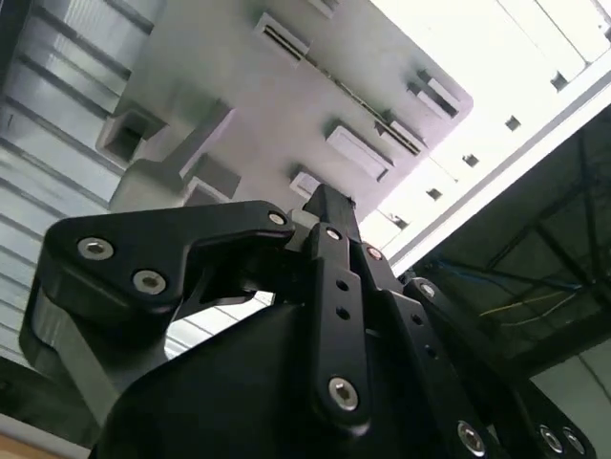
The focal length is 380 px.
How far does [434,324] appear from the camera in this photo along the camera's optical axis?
11.2 cm

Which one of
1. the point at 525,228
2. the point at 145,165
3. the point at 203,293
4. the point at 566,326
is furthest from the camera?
the point at 566,326

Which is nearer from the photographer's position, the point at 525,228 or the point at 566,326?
the point at 525,228

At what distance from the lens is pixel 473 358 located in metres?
0.102

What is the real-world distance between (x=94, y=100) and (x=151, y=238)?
0.884 ft

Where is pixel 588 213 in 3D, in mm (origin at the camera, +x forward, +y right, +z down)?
(1216, 925, -42)

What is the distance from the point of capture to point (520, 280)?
1.323m

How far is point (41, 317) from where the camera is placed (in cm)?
7.7

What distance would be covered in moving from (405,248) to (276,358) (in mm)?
302

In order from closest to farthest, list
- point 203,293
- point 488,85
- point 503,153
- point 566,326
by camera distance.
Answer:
point 203,293, point 488,85, point 503,153, point 566,326

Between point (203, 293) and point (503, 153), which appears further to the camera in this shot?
point (503, 153)

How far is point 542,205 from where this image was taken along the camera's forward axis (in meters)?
1.218

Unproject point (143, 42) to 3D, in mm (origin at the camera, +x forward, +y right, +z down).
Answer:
(272, -116, -133)

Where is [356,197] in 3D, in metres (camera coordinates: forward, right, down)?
(0.322, 0.045, -0.025)

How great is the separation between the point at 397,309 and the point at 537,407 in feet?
0.129

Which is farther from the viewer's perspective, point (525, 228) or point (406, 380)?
point (525, 228)

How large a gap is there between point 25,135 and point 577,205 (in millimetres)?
1432

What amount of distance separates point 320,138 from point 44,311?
0.807 feet

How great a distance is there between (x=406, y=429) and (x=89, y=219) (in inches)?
3.04

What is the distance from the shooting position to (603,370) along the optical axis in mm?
1416

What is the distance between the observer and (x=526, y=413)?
0.085m

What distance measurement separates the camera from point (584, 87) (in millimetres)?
276

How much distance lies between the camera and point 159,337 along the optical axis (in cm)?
7.5
